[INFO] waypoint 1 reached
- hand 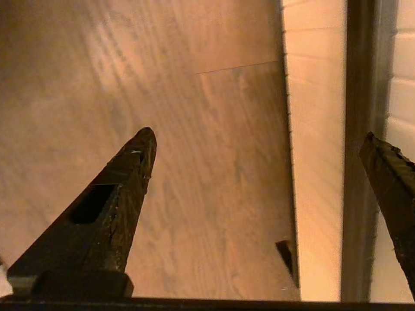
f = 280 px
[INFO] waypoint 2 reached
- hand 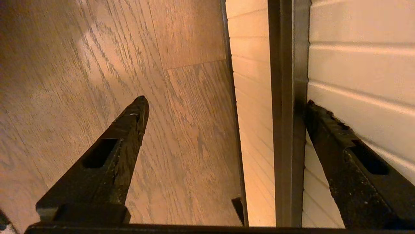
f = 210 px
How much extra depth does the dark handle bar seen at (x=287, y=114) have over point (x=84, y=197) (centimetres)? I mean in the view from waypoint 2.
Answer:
6.3 cm
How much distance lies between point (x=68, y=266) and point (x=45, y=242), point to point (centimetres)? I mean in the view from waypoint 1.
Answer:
1.1 cm
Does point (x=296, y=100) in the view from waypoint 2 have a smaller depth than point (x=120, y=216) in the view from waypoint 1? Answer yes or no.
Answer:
no
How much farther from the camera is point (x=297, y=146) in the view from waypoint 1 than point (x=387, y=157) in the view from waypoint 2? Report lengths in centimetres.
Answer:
24.7 cm
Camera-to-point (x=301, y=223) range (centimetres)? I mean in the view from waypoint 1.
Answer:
38.4 cm
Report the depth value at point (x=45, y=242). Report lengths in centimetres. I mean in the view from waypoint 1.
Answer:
7.0 cm
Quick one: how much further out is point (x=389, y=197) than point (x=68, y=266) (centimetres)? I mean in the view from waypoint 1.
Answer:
3.2 cm
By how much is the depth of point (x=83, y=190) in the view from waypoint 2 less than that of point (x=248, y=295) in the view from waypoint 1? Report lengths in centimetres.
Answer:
52.4 cm
